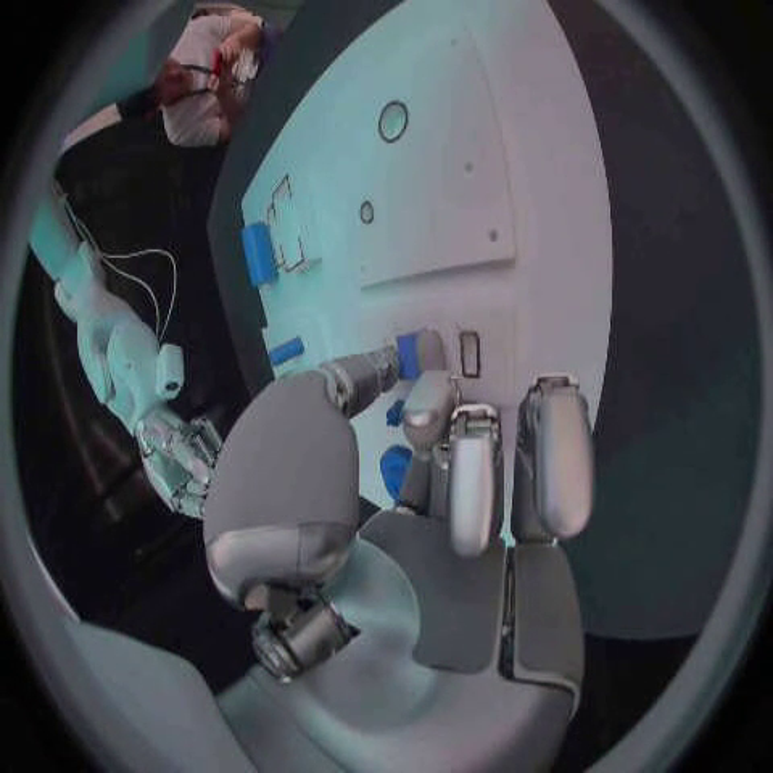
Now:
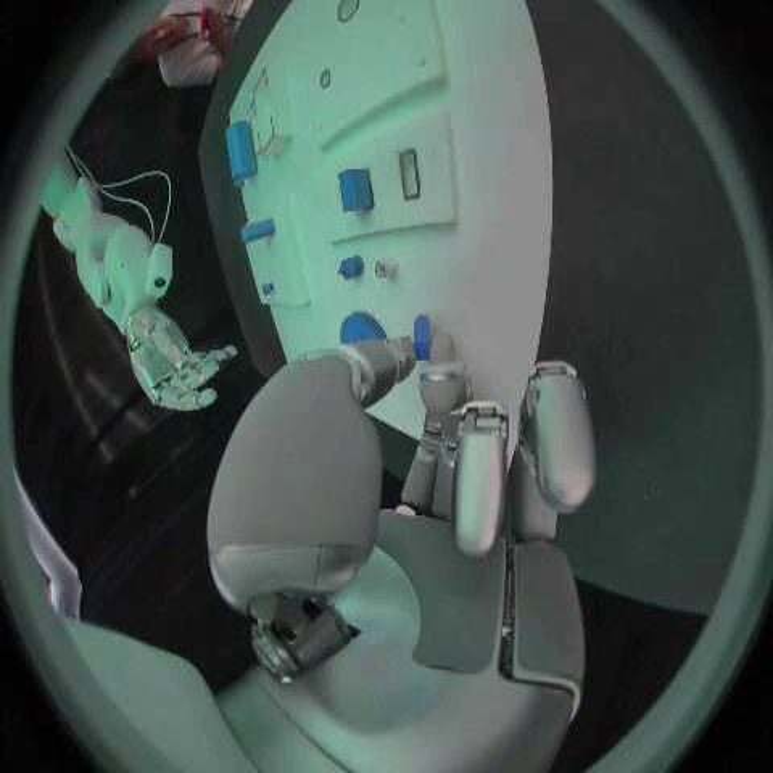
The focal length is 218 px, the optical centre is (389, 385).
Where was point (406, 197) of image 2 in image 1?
[465, 375]
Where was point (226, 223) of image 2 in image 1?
[240, 311]
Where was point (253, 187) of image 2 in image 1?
[274, 294]
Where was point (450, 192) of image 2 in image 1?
[510, 381]
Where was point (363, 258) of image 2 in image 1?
[409, 407]
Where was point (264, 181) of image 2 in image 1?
[288, 292]
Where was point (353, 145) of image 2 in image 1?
[401, 299]
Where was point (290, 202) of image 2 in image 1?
[321, 327]
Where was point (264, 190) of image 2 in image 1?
[288, 302]
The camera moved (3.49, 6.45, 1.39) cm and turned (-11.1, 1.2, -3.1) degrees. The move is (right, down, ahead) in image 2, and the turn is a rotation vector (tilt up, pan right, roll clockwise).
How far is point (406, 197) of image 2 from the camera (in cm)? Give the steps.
Same point in image 1: (465, 375)
Lens distortion: too large to triangulate
Estimated depth ≈ 11.5 cm
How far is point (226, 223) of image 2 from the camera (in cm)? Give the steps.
Same point in image 1: (240, 311)
Lens distortion: too large to triangulate
Estimated depth ≈ 35.2 cm
